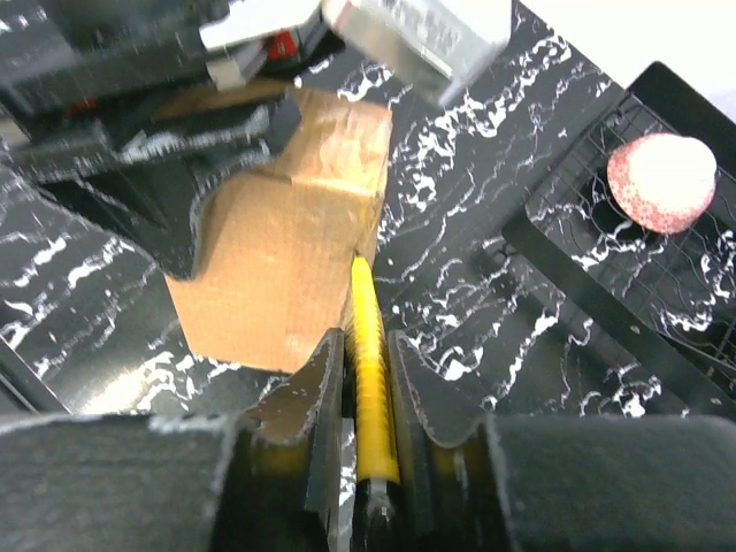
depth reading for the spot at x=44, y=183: 0.152 m
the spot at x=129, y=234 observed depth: 0.185 m
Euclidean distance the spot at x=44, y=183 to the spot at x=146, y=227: 0.037 m
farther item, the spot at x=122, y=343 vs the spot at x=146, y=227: The spot at x=122, y=343
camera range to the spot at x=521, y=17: 0.593 m
